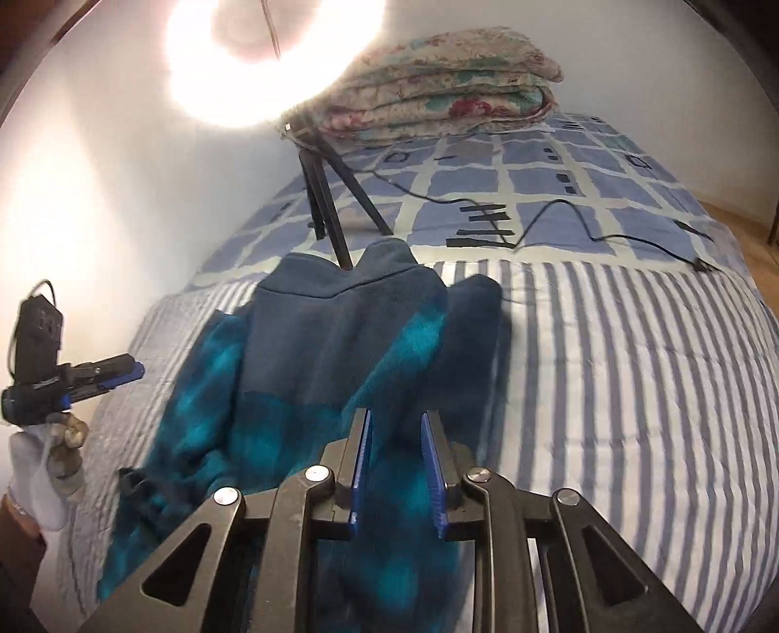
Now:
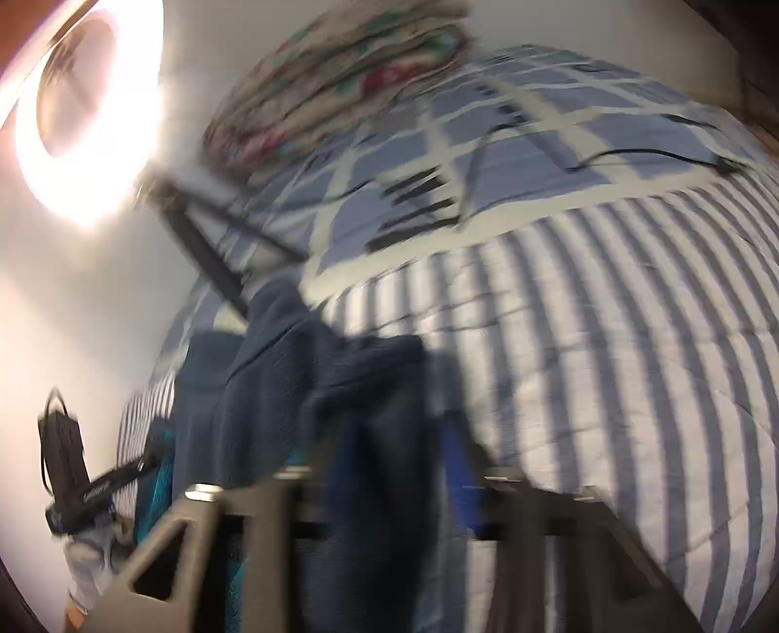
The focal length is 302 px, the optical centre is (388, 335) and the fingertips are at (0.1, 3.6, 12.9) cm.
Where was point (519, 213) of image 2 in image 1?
[554, 254]
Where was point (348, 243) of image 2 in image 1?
[429, 234]
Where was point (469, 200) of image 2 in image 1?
[524, 236]
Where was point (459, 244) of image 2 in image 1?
[515, 259]
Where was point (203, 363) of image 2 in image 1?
[302, 276]
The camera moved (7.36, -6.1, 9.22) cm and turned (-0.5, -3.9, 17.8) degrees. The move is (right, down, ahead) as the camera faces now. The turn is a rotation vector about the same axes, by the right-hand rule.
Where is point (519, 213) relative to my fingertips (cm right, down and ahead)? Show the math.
Same point in image 1: (554, 254)
Lens distortion: too large to triangulate
Depth ~ 17.3 cm
Right of the camera ~ 8.6 cm
Down from the camera ~ -8.1 cm
From the fingertips = (right, down, depth) - fingertips = (8.6, -8.1, 17.3) - (0.1, 3.6, 12.9) = (8.5, -11.7, 4.4) cm
Is that point where the fingertips would close? no
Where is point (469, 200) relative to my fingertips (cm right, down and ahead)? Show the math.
Same point in image 1: (524, 236)
Lens distortion: too large to triangulate
Depth ~ 21.2 cm
Right of the camera ~ 6.3 cm
Down from the camera ~ -10.5 cm
From the fingertips = (right, down, depth) - fingertips = (6.3, -10.5, 21.2) - (0.1, 3.6, 12.9) = (6.2, -14.1, 8.3) cm
Is that point where the fingertips would close? no
